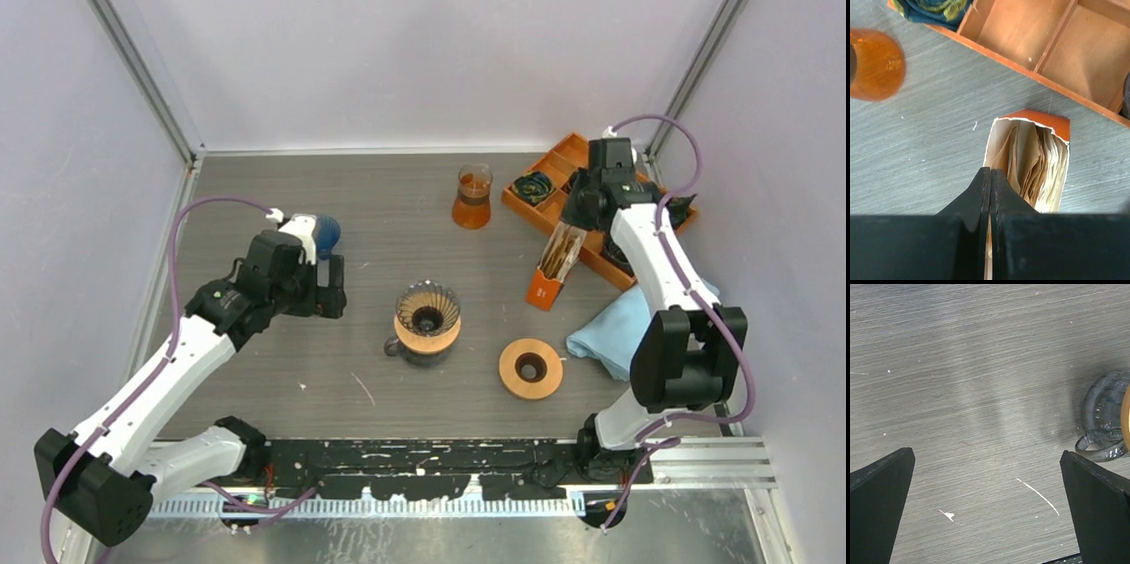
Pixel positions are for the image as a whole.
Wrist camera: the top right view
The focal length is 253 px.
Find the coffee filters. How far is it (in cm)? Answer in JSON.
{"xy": [1039, 163], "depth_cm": 19.0}
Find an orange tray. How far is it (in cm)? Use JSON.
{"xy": [1054, 86], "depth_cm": 23.9}
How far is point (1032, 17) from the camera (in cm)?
27.4
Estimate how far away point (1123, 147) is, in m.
0.280
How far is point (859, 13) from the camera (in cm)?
32.3
